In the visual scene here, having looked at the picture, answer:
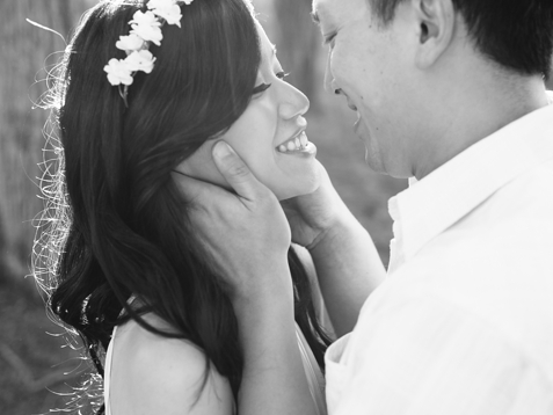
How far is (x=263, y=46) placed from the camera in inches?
85.2

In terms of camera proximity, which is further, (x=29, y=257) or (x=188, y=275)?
(x=29, y=257)

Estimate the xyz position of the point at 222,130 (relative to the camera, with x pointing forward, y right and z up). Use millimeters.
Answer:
(2070, -157, 222)

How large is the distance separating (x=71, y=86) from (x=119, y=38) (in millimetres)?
235

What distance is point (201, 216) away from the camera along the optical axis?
200 centimetres

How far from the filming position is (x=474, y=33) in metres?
1.58

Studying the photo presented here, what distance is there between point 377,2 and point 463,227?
576 mm

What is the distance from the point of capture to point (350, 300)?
248 cm

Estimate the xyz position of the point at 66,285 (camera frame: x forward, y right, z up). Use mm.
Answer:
(2281, -660, -246)

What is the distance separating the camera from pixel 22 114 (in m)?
4.69

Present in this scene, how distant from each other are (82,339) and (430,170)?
53.1 inches

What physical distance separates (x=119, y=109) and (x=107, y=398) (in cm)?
81

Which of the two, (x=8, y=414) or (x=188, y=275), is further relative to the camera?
(x=8, y=414)

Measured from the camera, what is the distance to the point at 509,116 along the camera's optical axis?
163 cm

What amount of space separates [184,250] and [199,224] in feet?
0.33

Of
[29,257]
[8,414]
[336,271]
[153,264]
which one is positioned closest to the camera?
[153,264]

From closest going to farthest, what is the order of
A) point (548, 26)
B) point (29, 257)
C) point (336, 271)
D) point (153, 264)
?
point (548, 26), point (153, 264), point (336, 271), point (29, 257)

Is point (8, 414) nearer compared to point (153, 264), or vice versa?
point (153, 264)

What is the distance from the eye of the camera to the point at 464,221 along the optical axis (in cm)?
150

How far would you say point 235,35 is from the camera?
6.86 feet

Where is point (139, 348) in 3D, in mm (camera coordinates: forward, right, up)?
(1873, -354, -365)

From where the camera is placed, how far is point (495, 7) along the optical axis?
1.56 metres

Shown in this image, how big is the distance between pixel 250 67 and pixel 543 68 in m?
0.82
